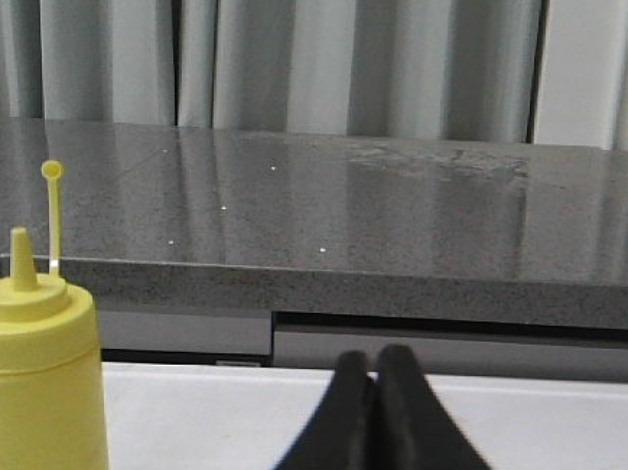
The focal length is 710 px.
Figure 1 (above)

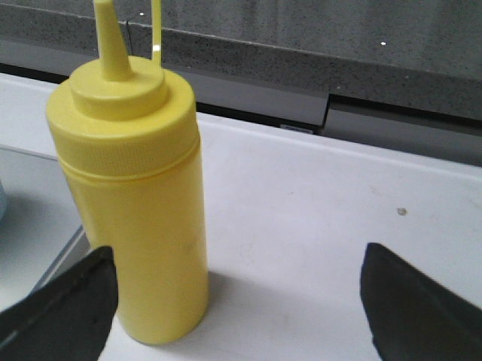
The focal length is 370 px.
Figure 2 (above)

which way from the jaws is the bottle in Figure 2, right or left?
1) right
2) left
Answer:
2
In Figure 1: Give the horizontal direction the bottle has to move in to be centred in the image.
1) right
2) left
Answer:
1
